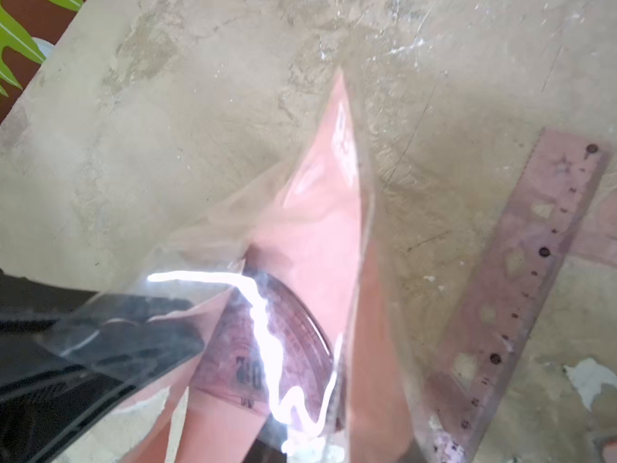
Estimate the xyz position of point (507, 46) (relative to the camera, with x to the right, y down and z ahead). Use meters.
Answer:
(0.108, -0.093, 0.166)

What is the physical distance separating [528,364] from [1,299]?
18.0cm

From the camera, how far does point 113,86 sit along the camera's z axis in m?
0.309

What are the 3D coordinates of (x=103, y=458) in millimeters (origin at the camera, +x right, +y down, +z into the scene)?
(-133, 138, 208)

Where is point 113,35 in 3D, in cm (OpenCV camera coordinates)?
(-19.1, -17.9, 33.2)

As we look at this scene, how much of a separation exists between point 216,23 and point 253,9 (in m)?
0.035

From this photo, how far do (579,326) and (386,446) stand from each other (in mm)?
107

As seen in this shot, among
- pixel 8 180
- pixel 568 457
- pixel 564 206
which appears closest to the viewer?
pixel 568 457

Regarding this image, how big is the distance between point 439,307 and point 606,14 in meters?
0.159

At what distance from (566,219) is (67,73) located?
17.69 inches

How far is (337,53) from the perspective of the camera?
211 mm

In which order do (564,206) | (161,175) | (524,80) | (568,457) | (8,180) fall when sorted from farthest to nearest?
(8,180) > (161,175) > (524,80) > (564,206) > (568,457)

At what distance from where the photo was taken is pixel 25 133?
0.354 m

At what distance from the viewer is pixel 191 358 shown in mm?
99

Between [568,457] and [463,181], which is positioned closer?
[568,457]

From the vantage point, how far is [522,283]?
13.5cm

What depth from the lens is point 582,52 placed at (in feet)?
0.490

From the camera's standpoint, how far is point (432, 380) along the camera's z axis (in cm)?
14.0

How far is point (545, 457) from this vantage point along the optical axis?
0.380 feet

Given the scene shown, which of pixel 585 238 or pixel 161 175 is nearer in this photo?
pixel 585 238

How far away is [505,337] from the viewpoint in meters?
0.132

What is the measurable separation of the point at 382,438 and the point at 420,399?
0.251 ft

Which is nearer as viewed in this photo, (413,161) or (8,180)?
(413,161)
